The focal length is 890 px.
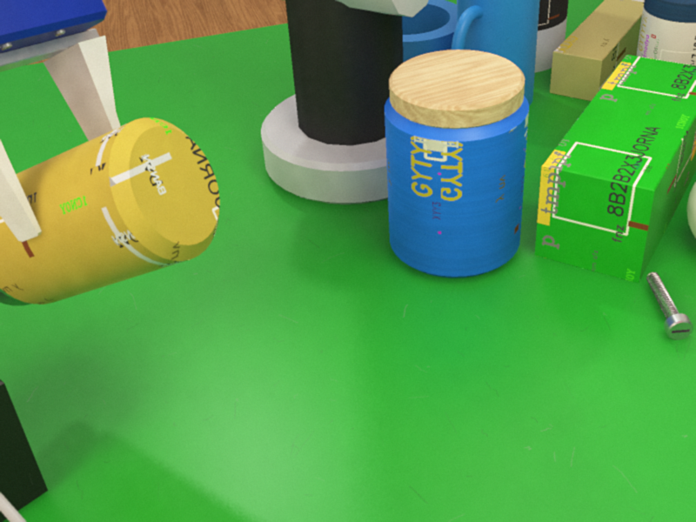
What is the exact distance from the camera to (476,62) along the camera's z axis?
550 mm

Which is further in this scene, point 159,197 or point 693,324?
point 693,324

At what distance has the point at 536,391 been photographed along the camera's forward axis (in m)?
0.494

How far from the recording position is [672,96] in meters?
0.614

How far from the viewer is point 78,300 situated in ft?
1.921

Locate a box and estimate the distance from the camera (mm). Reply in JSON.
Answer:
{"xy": [620, 170], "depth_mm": 541}

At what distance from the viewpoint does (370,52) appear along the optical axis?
618mm

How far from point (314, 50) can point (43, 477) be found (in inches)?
13.04

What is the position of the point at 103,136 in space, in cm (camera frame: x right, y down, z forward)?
(-11.1, -5.7, 40.5)

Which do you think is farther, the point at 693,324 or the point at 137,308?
the point at 137,308

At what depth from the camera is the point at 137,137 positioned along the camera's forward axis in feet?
1.290

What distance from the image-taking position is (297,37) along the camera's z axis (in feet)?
2.049

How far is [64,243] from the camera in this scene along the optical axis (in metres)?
0.405

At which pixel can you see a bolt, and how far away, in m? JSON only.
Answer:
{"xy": [674, 319], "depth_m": 0.514}

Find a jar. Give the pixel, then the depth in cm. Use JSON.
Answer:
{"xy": [110, 213], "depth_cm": 38.4}

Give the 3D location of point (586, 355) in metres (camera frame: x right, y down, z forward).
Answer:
(0.138, 0.055, 0.515)

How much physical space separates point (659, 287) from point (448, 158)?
0.503 feet

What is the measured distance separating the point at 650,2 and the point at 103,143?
1.557 feet

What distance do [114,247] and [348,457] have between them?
0.166 meters
